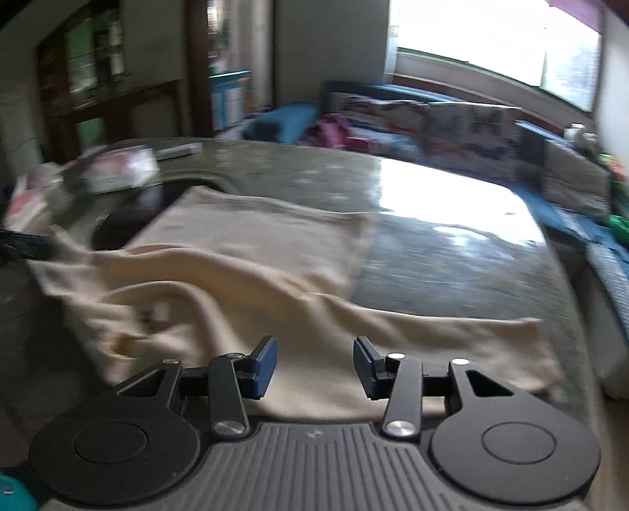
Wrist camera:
Estimate how far the spot at pixel (87, 339) lies from the spot at pixel (228, 129) in the physical scene. Measure in feet. Tell me briefly. -> Best guess: 11.3 feet.
Estimate how far the spot at pixel (461, 115) lies from the spot at pixel (215, 46) in the physical scene. Measure in feet. Tell me briefly. -> It's about 10.0 feet.
The spot at pixel (224, 227) — depth, in feet? Tell me briefly. -> I'd say 1.2 feet.
How far away does the spot at pixel (303, 255) sit from the point where this was shot, in feet? Tell me briefly. -> The depth is 1.0 feet.
